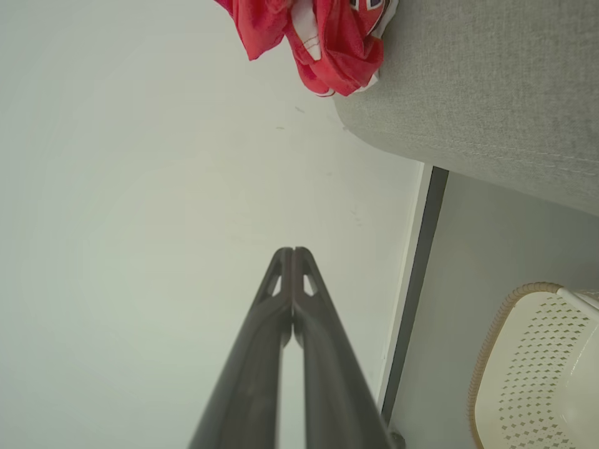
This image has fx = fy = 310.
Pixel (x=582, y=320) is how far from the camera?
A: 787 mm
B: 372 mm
B

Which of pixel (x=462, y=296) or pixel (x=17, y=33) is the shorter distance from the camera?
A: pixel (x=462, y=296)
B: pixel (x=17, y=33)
B

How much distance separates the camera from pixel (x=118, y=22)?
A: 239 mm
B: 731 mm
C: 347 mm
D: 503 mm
D

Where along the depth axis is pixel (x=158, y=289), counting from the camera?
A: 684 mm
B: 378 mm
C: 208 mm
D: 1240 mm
A

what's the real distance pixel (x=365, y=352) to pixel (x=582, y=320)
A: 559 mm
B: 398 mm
A

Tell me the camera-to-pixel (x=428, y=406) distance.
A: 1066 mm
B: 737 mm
B

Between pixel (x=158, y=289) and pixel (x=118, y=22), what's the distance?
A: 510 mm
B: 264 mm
A

